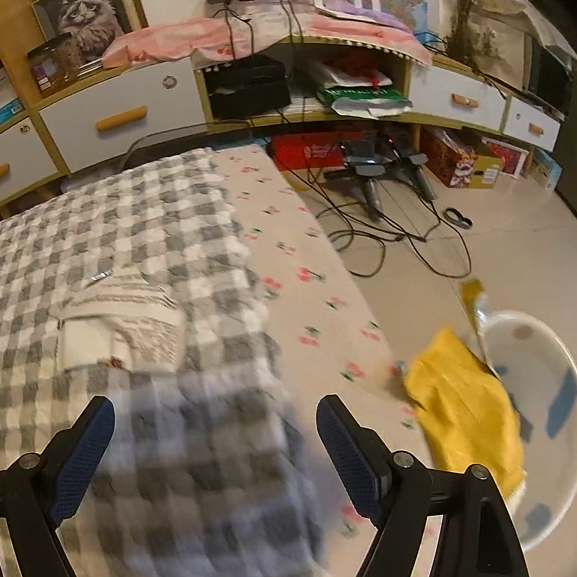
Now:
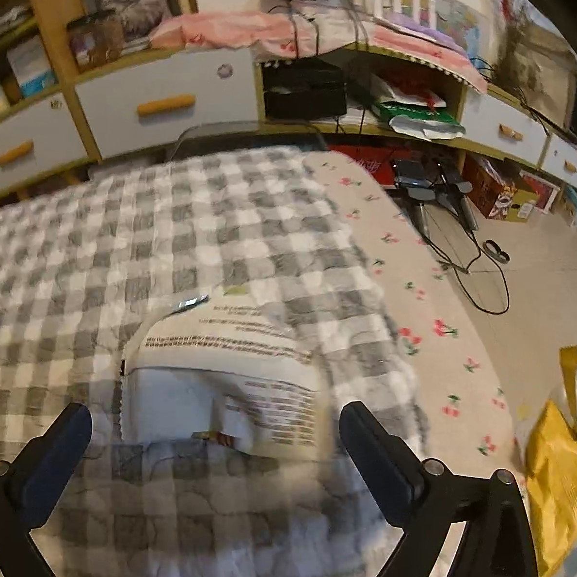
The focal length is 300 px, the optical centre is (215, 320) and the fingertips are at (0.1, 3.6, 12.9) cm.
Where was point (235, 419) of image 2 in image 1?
[121, 346]
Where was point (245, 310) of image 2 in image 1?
[133, 276]
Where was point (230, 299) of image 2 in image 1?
[125, 270]
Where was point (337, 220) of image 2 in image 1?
[224, 203]
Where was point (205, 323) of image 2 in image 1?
[105, 287]
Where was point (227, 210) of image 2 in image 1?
[142, 209]
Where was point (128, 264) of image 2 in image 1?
[71, 258]
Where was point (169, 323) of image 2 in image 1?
[86, 291]
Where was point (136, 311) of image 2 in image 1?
[73, 290]
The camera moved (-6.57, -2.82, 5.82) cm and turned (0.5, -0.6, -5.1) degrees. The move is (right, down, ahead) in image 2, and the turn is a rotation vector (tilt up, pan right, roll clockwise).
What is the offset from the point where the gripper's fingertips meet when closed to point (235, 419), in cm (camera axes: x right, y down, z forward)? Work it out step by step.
Same point in image 1: (121, 346)
Lens distortion: small
Corrected for the turn = (121, 346) rotated by (-0.5, 0.6, 5.1) degrees = (122, 340)
Parallax in x = 122 - 235 = -113 px
Pixels from centre = 122 - 215 = -93 px
Depth = (focal length * move right - pixels from centre * move ahead) / parallax = (300 * (-6.57) - (-93) * 5.82) / (-113) = (-1971 - (-541.26)) / (-113) = -1429.74 / (-113) = 12.7 cm
Right of the camera = (x - centre x) * depth / focal length = (235 - 215) * 12.7 / 300 = 0.8 cm
Down from the camera = (y - centre y) * depth / focal length = (419 - 320) * 12.7 / 300 = 4.2 cm
Offset = (right, down, depth) - fingertips = (0.8, 4.2, 12.7) - (0.1, 3.6, 12.9) = (0.7, 0.6, -0.2) cm
Between the fingers? yes
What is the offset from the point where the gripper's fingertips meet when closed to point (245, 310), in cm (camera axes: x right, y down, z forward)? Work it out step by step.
Same point in image 1: (133, 276)
Lens distortion: small
Corrected for the turn = (133, 276) rotated by (-0.5, 0.6, 5.1) degrees = (141, 272)
Parallax in x = 141 - 245 = -104 px
Pixels from centre = 141 - 215 = -74 px
Depth = (focal length * move right - pixels from centre * move ahead) / parallax = (300 * (-6.57) - (-74) * 5.82) / (-104) = (-1971 - (-430.68)) / (-104) = -1540.32 / (-104) = 14.8 cm
Right of the camera = (x - centre x) * depth / focal length = (245 - 215) * 14.8 / 300 = 1.5 cm
Down from the camera = (y - centre y) * depth / focal length = (310 - 320) * 14.8 / 300 = -0.5 cm
Offset = (right, down, depth) - fingertips = (1.5, -0.5, 14.8) - (0.1, 3.6, 12.9) = (1.4, -4.1, 1.9) cm
Between the fingers? no
